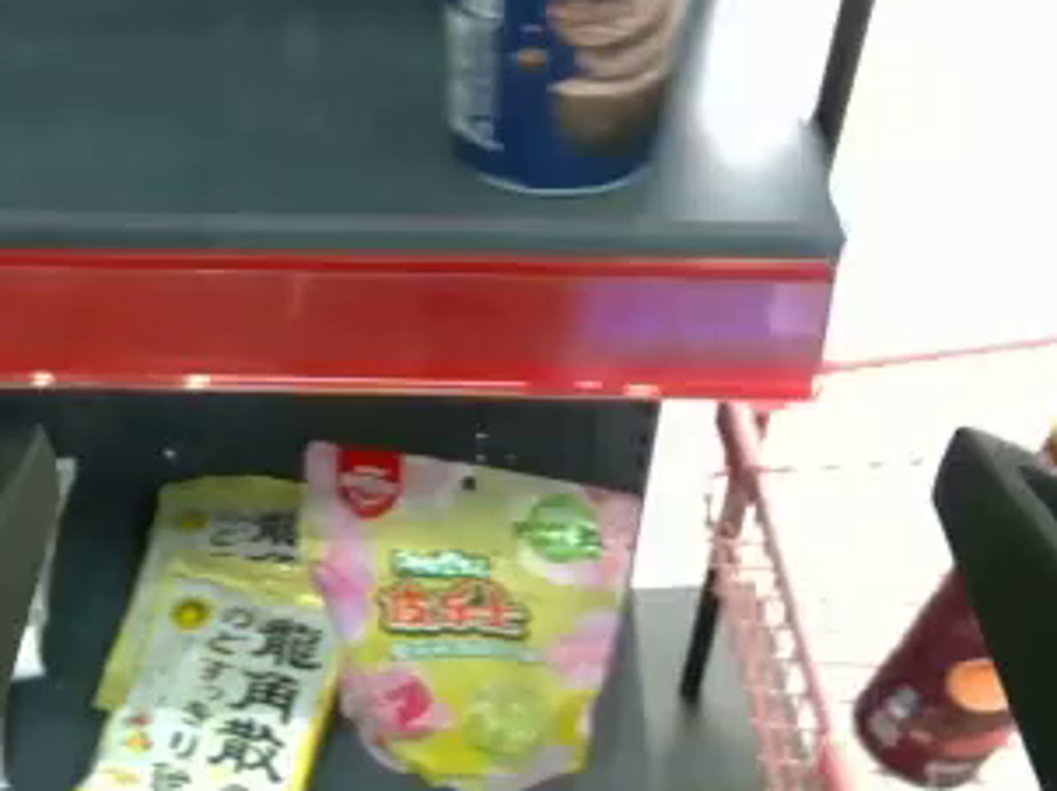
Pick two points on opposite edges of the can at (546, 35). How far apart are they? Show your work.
Physical size ~ 6.5 cm
Edges: (446, 35), (684, 35)
Size in the image = 684 - 446 = 238 px
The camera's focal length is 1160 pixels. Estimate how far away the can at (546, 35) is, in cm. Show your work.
Distance = focal length * physical size / size in the image = 1160 * 6.5 / 238 = 31.7 cm
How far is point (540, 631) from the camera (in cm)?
58.3
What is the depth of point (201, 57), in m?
0.410
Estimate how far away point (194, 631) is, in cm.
71.2
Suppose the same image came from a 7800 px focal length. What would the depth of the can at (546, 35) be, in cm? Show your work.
Distance = focal length * physical size / size in the image = 7800 * 6.5 / 238 = 213.0 cm
